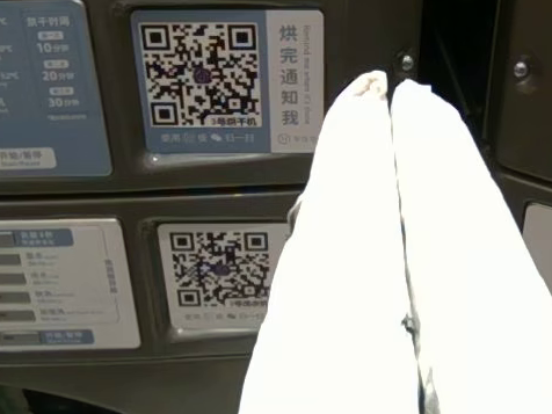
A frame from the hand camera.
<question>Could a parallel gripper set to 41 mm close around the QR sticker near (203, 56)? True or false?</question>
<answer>false</answer>
